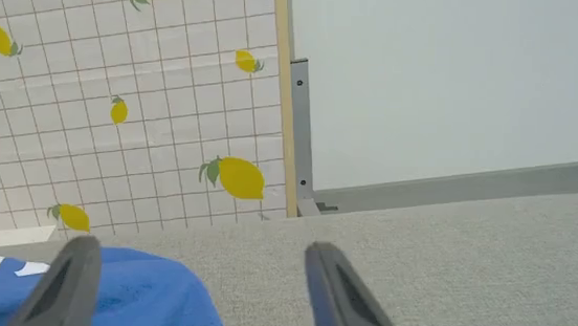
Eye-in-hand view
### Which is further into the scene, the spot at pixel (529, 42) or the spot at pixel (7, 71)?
The spot at pixel (529, 42)

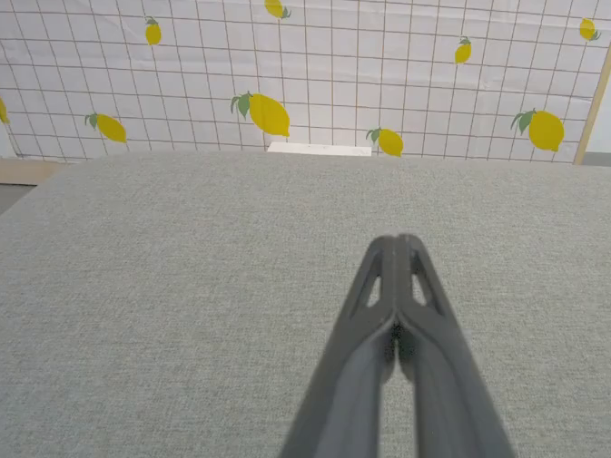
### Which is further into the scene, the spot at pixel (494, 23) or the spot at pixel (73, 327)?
The spot at pixel (494, 23)

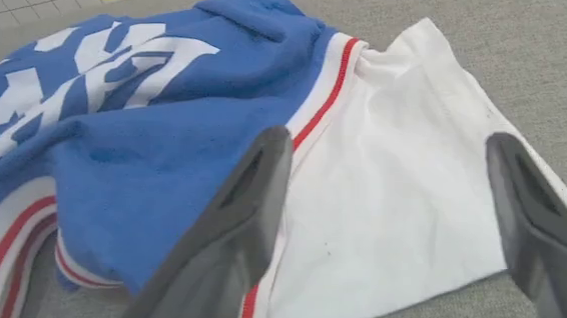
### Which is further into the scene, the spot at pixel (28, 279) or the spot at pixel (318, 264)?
The spot at pixel (28, 279)

